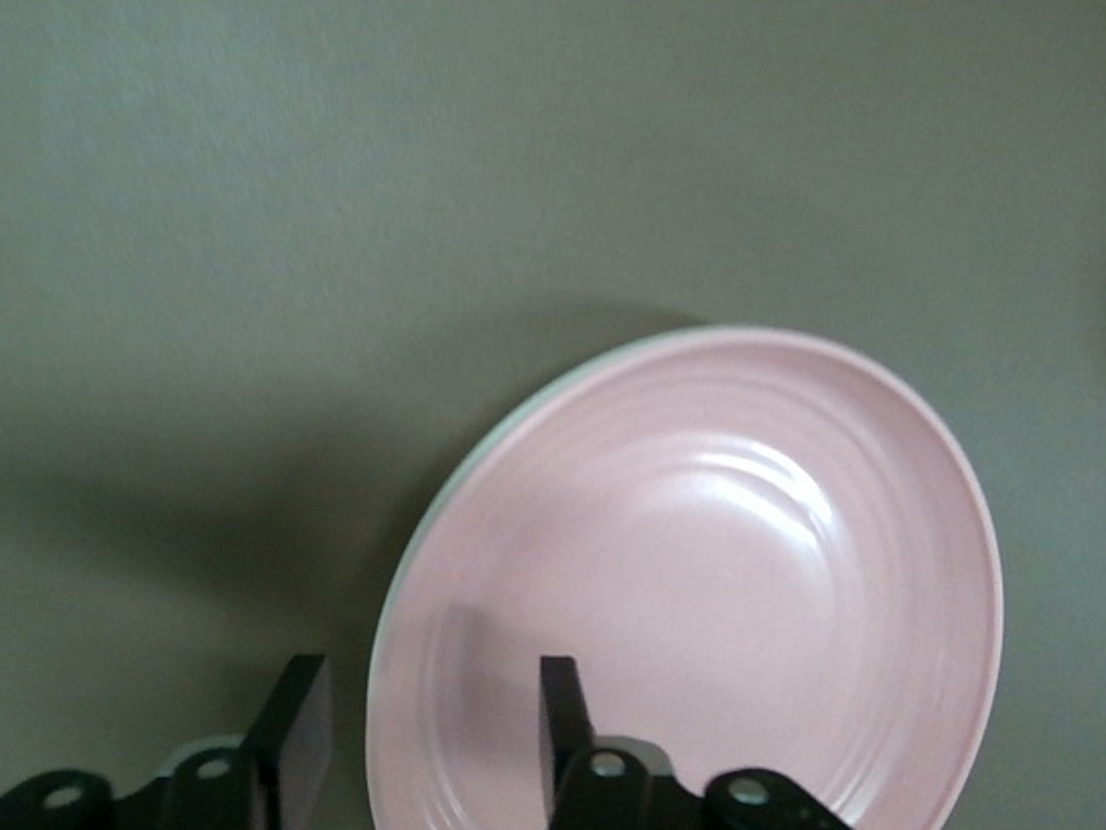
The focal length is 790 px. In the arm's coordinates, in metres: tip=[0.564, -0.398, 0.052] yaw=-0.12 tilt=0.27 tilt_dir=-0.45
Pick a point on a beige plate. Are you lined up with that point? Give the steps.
Beige plate: pixel (437, 526)
Spot straight below the gripper: (402, 622)
Error right in the picture ≈ 0.010 m
Error up in the picture ≈ 0.024 m
Picture right, in the arm's axes = (cos(yaw), sin(yaw)) = (cos(-0.12), sin(-0.12)) = (0.993, -0.120)
Picture up, in the arm's axes = (-sin(yaw), cos(yaw)) = (0.120, 0.993)
Move = error right × picture right + error up × picture up = 0.010 × (0.993, -0.120) + 0.024 × (0.120, 0.993) = (0.013, 0.023) m
New position = tip + move = (0.564, -0.398) + (0.013, 0.023) = (0.577, -0.375) m
Distance to move = √(0.013² + 0.023²) = 0.026 m
Lined up (within 0.02 m)? 0.026 ≥ 0.02, so no
